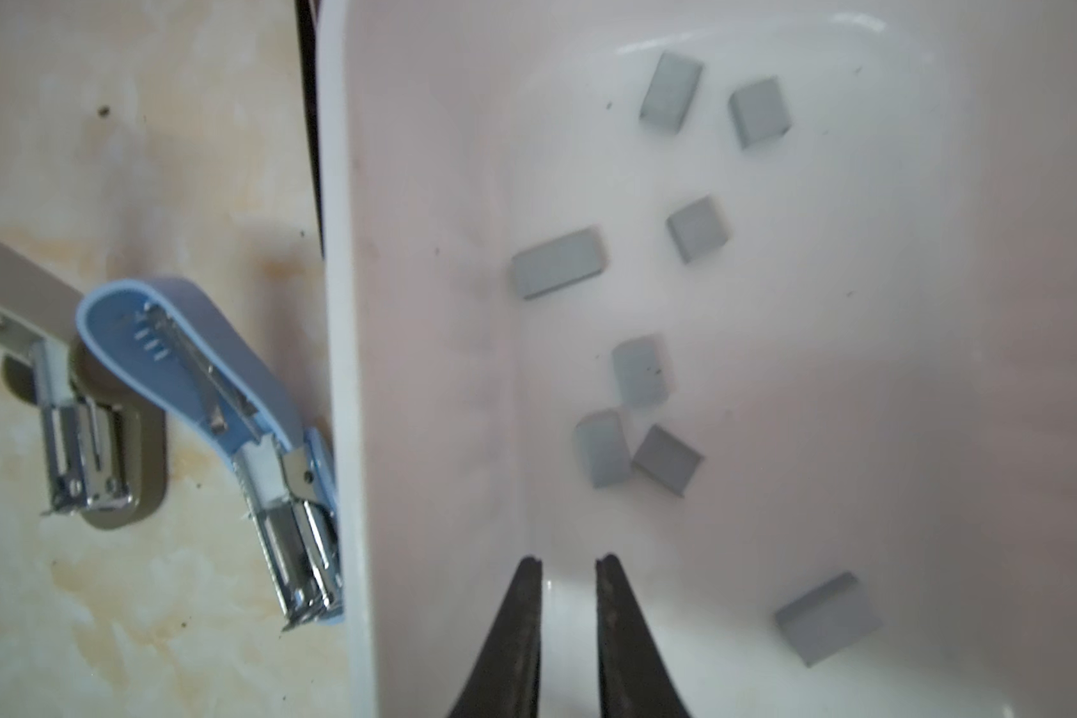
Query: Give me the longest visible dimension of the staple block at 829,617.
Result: Probably 26mm.
